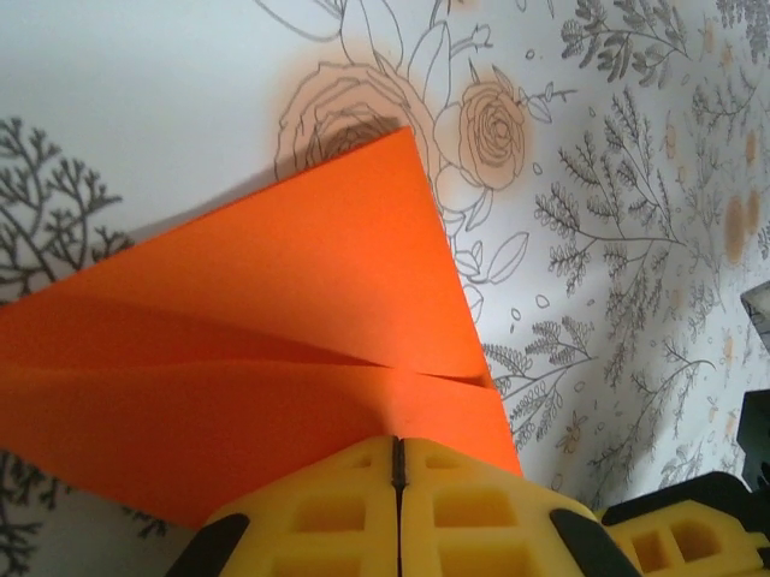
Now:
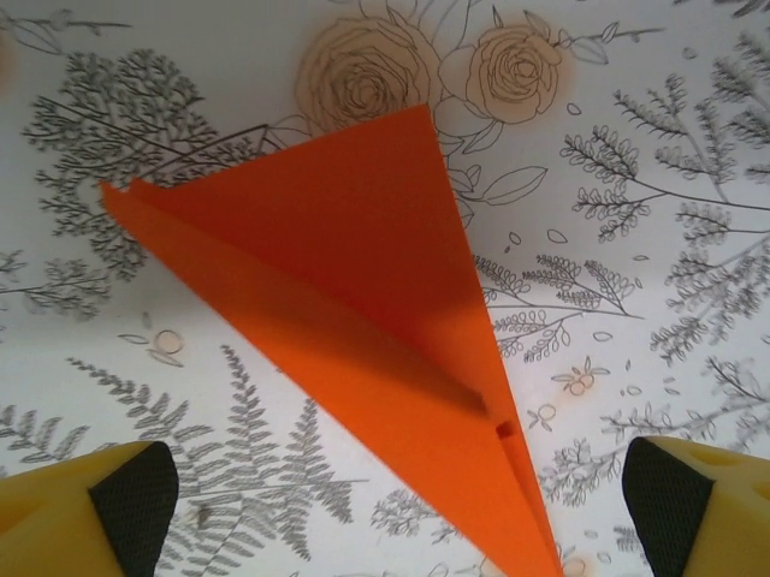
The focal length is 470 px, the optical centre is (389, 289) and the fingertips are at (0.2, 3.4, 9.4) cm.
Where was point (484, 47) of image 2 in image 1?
[467, 105]
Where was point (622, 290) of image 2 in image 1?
[585, 336]
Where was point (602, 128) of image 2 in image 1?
[556, 185]
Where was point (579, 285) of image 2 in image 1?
[561, 344]
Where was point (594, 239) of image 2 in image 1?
[564, 295]
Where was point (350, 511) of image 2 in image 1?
out of view
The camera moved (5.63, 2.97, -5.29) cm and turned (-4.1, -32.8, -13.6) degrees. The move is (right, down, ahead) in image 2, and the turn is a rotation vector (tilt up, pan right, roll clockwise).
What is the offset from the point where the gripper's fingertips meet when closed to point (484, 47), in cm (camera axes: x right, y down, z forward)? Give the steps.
In image 1: (467, 105)
Lens distortion: small
Without the rotation = (467, 105) rotated by (4.1, 32.8, 13.6) degrees = (899, 60)
Shift in x = 899 − 484 = 415 px
Pixels from centre = 899 − 389 = 510 px
Depth = (focal length × move right − pixels from centre × move ahead) ÷ shift = (470 × 5.63 − 510 × (-5.29)) ÷ 415 = (2646.1 − (-2697.9)) ÷ 415 = 5344 ÷ 415 = 12.9 cm
Right of the camera = (x − centre x) × depth ÷ focal length = (484 − 389) × 12.9 ÷ 470 = 2.6 cm
Down from the camera = (y − centre y) × depth ÷ focal length = (47 − 289) × 12.9 ÷ 470 = -6.6 cm
From the fingertips = (right, down, depth) − fingertips = (2.6, -6.6, 12.9) − (0.2, 3.4, 9.4) = (2.4, -10.0, 3.5) cm
Would the fingertips close on that exact spot? no
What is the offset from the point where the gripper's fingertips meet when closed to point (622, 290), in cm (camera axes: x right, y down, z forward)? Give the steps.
In image 1: (585, 336)
Lens distortion: small
Without the rotation = (585, 336) rotated by (4.1, 32.8, 13.6) degrees = (1031, 435)
Shift in x = 1031 − 622 = 409 px
Pixels from centre = 1031 − 389 = 642 px
Depth = (focal length × move right − pixels from centre × move ahead) ÷ shift = (470 × 5.63 − 642 × (-5.29)) ÷ 409 = (2646.1 − (-3396.18)) ÷ 409 = 6042.28 ÷ 409 = 14.8 cm
Right of the camera = (x − centre x) × depth ÷ focal length = (622 − 389) × 14.8 ÷ 470 = 7.3 cm
Down from the camera = (y − centre y) × depth ÷ focal length = (290 − 289) × 14.8 ÷ 470 = 0.0 cm
From the fingertips = (right, down, depth) − fingertips = (7.3, 0.0, 14.8) − (0.2, 3.4, 9.4) = (7.1, -3.4, 5.4) cm
Would the fingertips close on that exact spot? no
